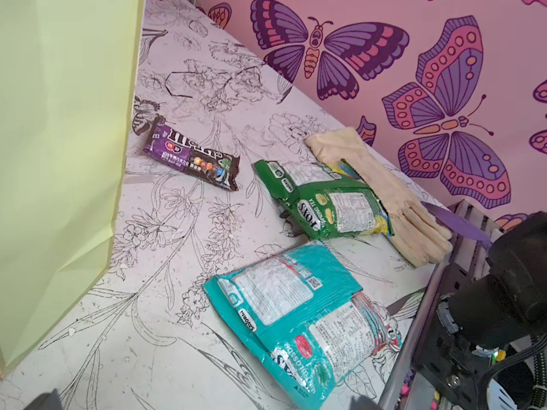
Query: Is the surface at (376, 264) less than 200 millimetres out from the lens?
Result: nope
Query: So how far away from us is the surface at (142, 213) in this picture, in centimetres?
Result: about 32.2 centimetres
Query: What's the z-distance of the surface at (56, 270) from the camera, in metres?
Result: about 0.175 metres
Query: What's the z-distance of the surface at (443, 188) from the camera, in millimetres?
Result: about 698 millimetres
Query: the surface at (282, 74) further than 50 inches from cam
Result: nope
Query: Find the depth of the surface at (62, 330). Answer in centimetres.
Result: about 21.6 centimetres
